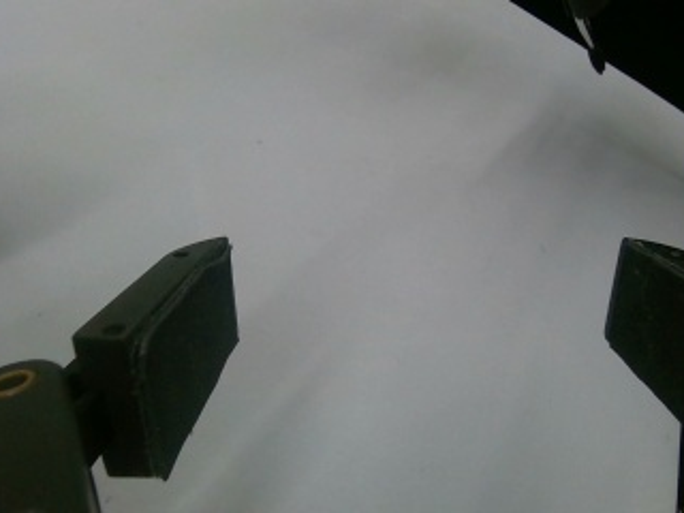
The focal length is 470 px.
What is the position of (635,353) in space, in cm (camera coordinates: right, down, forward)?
(5.7, 1.9, 8.5)

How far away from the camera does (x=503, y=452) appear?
18.6 cm

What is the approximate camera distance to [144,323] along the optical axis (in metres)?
0.070

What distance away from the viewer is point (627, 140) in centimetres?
39.8

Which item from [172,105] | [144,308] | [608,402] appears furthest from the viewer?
[172,105]

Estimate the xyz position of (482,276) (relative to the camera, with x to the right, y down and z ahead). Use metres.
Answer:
(0.075, 0.011, 0.242)

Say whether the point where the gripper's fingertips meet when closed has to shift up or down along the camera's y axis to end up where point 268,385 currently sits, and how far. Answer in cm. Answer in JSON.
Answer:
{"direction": "down", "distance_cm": 4.6}

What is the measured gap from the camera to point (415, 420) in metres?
0.183

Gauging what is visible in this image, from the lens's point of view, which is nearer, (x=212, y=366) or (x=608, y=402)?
(x=212, y=366)

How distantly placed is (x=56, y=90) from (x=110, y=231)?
0.290 feet

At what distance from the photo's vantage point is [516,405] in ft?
0.660

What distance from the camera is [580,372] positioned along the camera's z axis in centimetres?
22.4

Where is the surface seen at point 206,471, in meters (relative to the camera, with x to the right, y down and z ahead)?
(-0.043, 0.069, 0.151)

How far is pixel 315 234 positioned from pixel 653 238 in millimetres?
255

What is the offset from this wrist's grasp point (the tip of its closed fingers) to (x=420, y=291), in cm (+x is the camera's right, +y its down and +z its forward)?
(2.0, 1.5, 11.2)

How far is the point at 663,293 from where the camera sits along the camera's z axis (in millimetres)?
78

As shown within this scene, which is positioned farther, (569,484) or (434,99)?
(434,99)

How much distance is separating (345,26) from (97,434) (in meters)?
0.358

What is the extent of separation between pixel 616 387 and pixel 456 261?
103 mm

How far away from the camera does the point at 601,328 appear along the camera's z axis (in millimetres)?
248

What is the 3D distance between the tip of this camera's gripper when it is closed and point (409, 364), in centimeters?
9.8

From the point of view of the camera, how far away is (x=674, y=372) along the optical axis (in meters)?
0.076

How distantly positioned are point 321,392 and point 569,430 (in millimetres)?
116

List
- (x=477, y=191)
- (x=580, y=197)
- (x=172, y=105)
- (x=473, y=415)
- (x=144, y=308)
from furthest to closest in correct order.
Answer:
(x=580, y=197), (x=477, y=191), (x=172, y=105), (x=473, y=415), (x=144, y=308)

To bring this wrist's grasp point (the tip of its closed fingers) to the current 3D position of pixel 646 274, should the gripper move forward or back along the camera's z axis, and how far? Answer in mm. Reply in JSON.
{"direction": "back", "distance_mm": 28}

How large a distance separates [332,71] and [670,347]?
0.285m

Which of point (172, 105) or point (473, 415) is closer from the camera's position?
point (473, 415)
